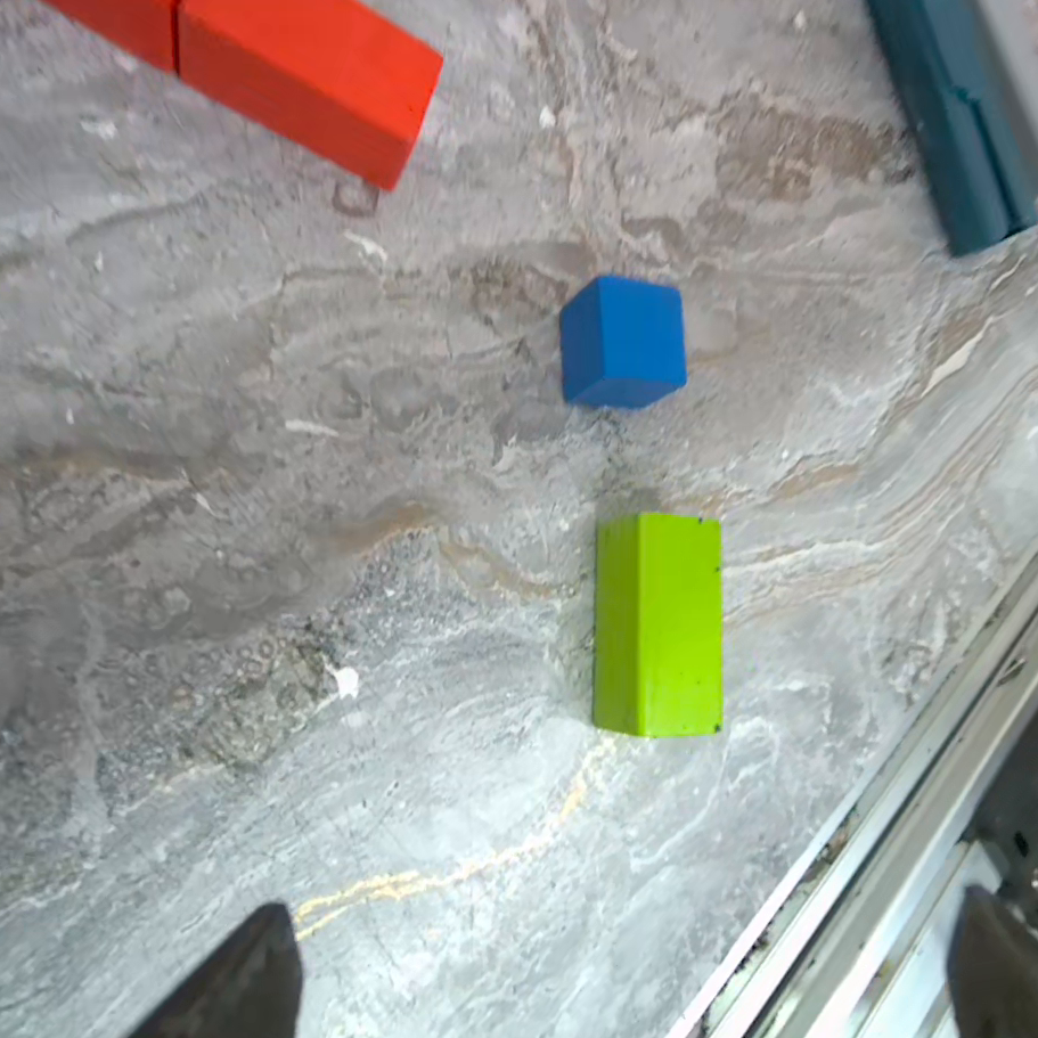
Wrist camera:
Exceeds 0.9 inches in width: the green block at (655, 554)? yep
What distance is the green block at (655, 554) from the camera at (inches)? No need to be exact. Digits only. 9
